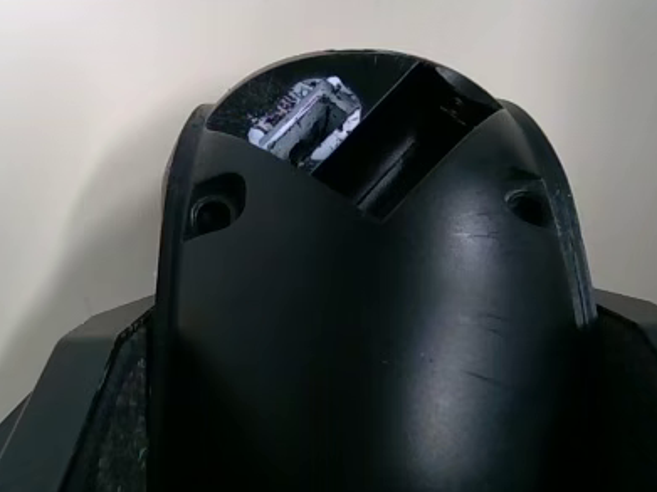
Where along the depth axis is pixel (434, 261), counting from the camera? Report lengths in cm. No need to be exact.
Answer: 8
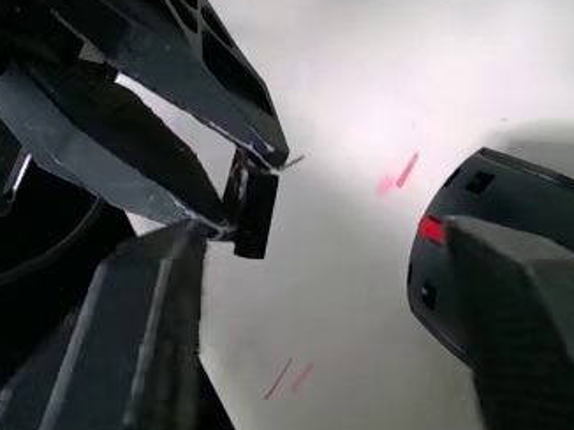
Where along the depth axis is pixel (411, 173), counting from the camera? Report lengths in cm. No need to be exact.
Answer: 26
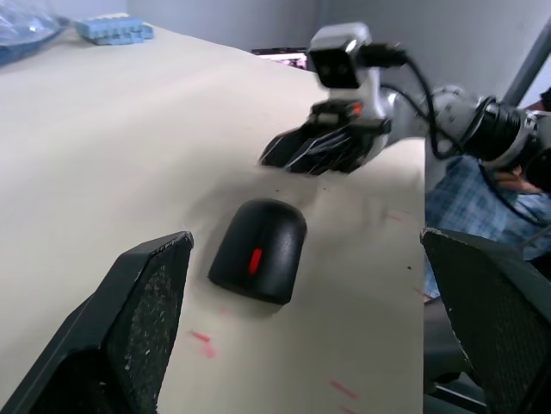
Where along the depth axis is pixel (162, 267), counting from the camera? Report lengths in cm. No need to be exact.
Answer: 8
